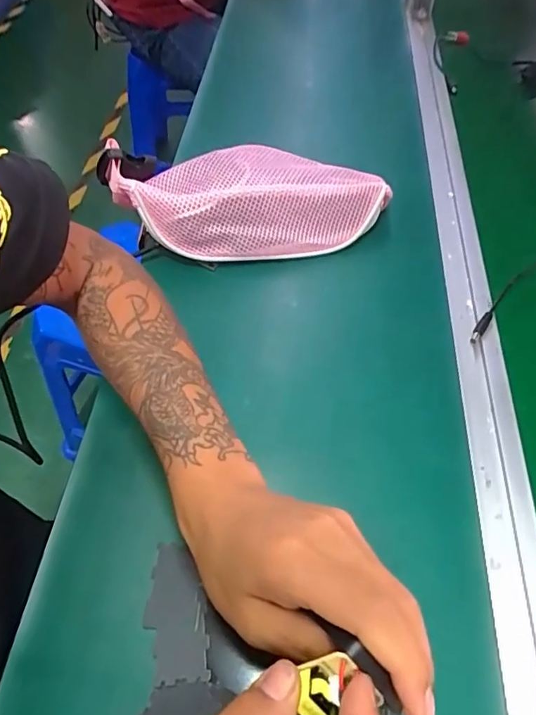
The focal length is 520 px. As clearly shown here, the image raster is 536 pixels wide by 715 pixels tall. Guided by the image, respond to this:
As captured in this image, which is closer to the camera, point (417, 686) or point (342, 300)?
point (417, 686)

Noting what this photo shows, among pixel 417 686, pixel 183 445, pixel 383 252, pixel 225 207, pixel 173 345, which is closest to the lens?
pixel 417 686

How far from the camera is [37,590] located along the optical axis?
0.345 metres

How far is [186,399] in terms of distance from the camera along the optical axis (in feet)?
1.154

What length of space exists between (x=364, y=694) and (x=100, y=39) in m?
1.606

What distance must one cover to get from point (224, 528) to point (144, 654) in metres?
0.110

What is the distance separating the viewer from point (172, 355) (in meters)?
0.371

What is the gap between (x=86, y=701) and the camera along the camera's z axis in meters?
0.309

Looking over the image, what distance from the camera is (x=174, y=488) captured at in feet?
1.078

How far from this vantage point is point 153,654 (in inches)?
12.64

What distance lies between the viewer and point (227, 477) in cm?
32.1

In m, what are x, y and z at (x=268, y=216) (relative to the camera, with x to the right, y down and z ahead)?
(0.000, -0.136, 0.495)

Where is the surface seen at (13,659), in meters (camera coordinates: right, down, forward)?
(-0.156, 0.184, 0.317)

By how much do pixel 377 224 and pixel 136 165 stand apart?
256mm

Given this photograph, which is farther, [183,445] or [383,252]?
[383,252]

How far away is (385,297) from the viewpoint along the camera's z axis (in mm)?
502

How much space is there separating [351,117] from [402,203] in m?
0.668

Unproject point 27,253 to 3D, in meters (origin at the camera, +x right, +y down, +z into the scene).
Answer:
(-0.162, -0.070, 0.340)

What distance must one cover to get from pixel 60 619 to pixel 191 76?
136.3 centimetres

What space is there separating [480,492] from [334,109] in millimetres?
958

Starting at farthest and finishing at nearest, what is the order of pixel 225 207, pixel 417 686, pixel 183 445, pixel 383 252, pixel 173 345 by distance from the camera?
pixel 383 252 > pixel 225 207 > pixel 173 345 > pixel 183 445 > pixel 417 686

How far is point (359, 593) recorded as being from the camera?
0.232 meters

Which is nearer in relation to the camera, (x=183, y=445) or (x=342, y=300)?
(x=183, y=445)
